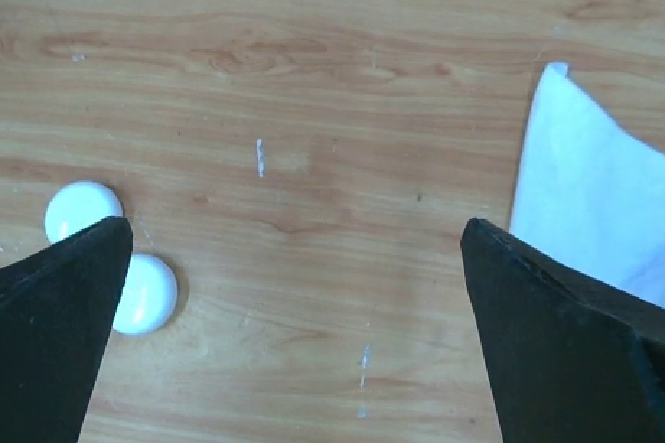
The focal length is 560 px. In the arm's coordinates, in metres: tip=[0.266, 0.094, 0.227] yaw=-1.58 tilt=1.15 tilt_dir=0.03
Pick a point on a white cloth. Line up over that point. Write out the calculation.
White cloth: at (603, 204)
Spot straight below the gripper: (336, 286)
Error right in the image ≈ 0.166 m
Error up in the image ≈ 0.048 m
Image right, in the arm's axes = (cos(yaw), sin(yaw)) = (cos(-1.58), sin(-1.58)) = (-0.009, -1.000)
Image up, in the arm's axes = (-sin(yaw), cos(yaw)) = (1.000, -0.009)
Move = error right × image right + error up × image up = 0.166 × (-0.009, -1.000) + 0.048 × (1.000, -0.009) = (0.047, -0.166) m
New position = tip + move = (0.266, 0.094) + (0.047, -0.166) = (0.313, -0.072) m
Length of the move = √(0.047² + (-0.166)²) = 0.173 m
Lined up before the move (within 0.02 m)? 0.173 ≥ 0.02, so no
